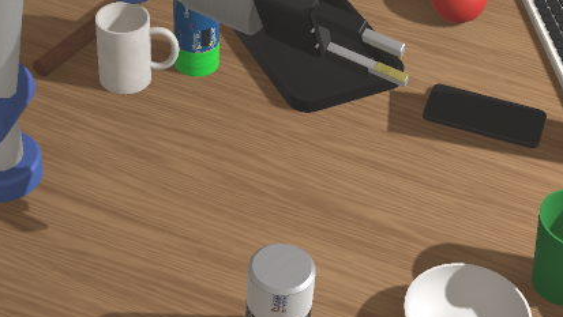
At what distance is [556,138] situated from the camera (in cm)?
144.1

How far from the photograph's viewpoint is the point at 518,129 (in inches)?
56.54

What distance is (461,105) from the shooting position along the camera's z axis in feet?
4.80

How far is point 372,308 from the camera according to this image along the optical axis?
1227mm

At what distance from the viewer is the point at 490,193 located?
1.36 m
